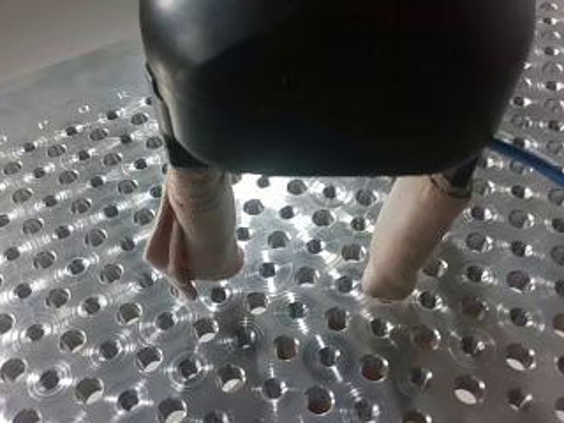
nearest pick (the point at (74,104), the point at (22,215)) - the point at (22,215)
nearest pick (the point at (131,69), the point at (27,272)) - the point at (27,272)
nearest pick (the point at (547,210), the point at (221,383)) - the point at (221,383)
